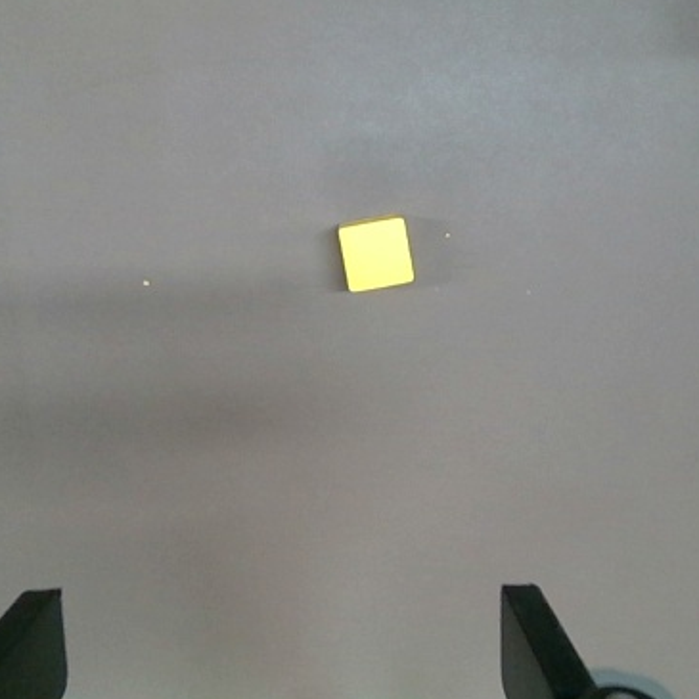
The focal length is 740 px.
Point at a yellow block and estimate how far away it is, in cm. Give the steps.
Location: (376, 251)
Edges: (371, 221), (382, 287)
Size in pixels = √((382 − 371)² + (287 − 221)²) = 67 px
True size ≈ 5.0 cm
Depth = focal length × true size ÷ size in pixels = 740 × 5.0 ÷ 67 = 55.2 cm
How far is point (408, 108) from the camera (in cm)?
57.5
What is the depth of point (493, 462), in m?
0.636
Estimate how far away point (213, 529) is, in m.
0.653
